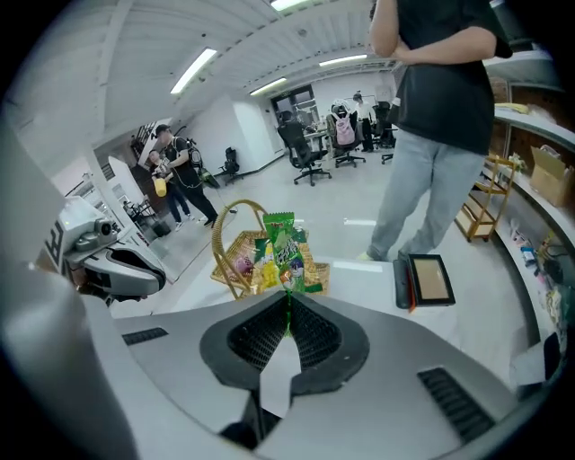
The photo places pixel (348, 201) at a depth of one hundred fifty-one centimetres.
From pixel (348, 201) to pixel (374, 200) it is thirty centimetres.
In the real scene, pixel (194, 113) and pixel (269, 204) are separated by four hundred eighty-one centimetres, point to point.
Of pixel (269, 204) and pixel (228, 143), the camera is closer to pixel (269, 204).
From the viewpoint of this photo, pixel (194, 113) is three hundred thirty-two centimetres away.
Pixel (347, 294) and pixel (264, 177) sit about three hundred fifty-one centimetres from each other.
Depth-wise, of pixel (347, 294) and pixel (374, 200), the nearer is pixel (347, 294).
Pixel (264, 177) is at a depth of three hundred forty-four centimetres.
